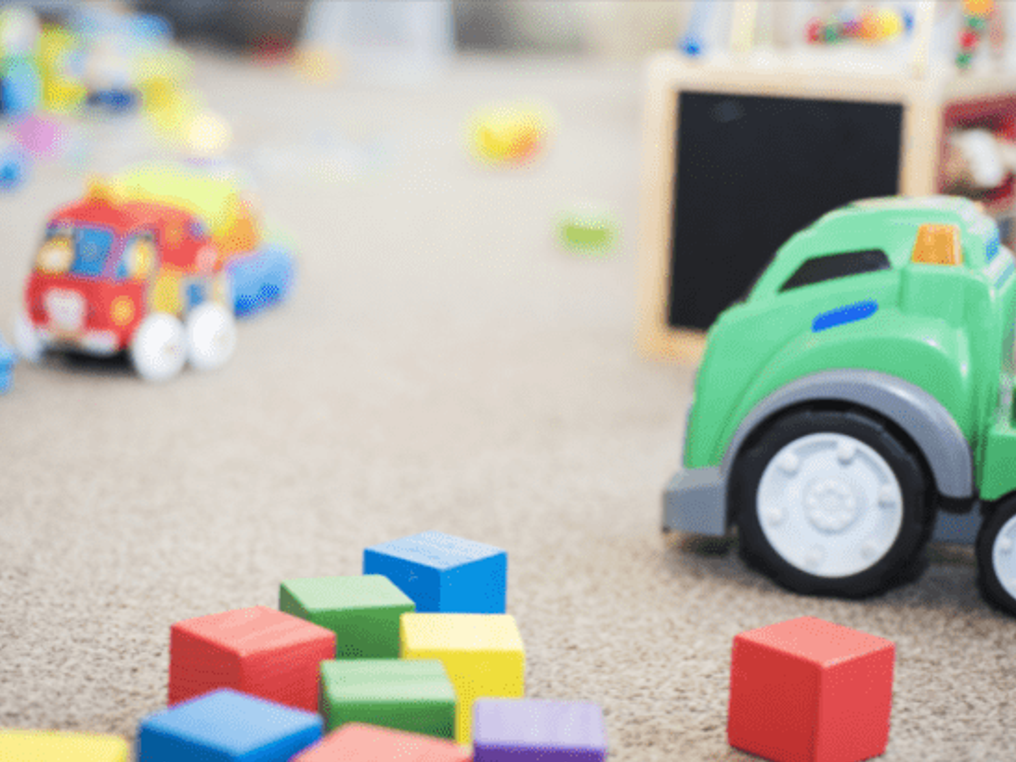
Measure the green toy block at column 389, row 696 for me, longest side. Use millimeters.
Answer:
It's about 31 mm long.
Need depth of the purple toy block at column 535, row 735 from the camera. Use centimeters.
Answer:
The depth is 47.8 cm.
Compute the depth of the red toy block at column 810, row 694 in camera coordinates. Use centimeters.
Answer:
49.9 cm.
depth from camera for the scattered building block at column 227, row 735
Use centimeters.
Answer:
The depth is 46.6 cm.
